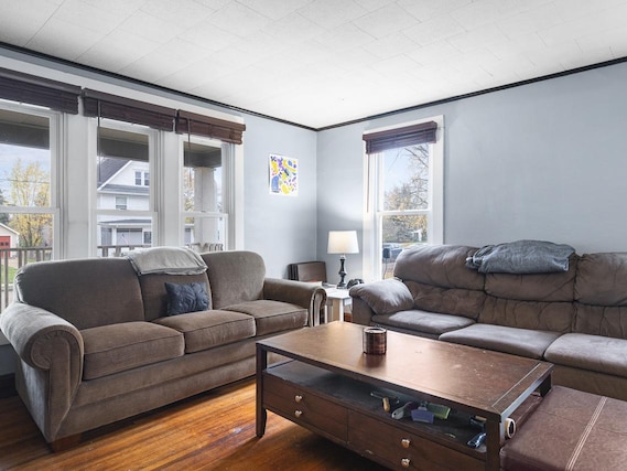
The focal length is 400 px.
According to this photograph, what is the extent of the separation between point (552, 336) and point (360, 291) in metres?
1.35

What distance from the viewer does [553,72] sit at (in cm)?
328

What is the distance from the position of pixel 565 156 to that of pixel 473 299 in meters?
1.37

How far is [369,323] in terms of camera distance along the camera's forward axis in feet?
10.8

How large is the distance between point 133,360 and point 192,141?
7.60 feet

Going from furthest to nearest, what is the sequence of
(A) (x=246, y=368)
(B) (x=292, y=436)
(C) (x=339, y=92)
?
(C) (x=339, y=92), (A) (x=246, y=368), (B) (x=292, y=436)

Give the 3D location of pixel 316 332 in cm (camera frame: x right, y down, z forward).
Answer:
(2, 59, 246)

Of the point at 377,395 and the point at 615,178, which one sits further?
the point at 615,178

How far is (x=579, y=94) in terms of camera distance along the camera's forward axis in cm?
321

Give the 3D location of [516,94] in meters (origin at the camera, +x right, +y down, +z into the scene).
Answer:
(1.76, -1.22, 3.52)

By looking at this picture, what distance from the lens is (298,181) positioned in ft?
15.9

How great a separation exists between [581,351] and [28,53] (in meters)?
4.13

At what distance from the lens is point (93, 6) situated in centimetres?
230

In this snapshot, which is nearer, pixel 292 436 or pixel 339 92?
pixel 292 436

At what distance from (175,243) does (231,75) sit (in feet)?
5.15

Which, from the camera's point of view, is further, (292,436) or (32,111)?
(32,111)

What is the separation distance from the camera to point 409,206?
4279mm

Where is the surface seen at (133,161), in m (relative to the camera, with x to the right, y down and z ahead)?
(-1.59, -0.65, 3.55)

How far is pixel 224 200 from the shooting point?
419cm

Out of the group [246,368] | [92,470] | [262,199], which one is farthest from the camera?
[262,199]

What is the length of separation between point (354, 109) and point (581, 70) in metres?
1.99

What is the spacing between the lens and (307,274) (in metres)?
4.75

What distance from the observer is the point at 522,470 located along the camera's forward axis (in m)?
1.31
